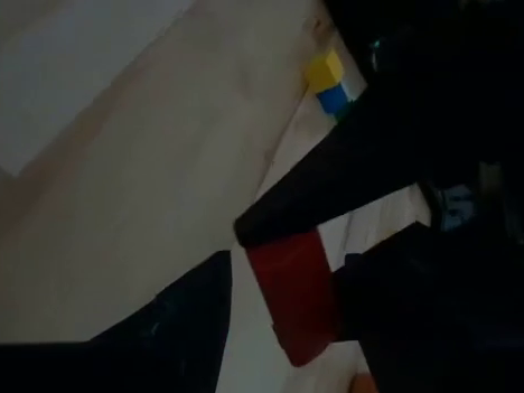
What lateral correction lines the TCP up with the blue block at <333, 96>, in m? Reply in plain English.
The sideways correction needed to align the end effector with the blue block at <333, 96> is 0.073 metres right.

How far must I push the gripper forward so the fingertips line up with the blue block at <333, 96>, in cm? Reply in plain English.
The blue block at <333, 96> lies ahead of the gripper tips, along the gripper axis, by 33.4 centimetres.

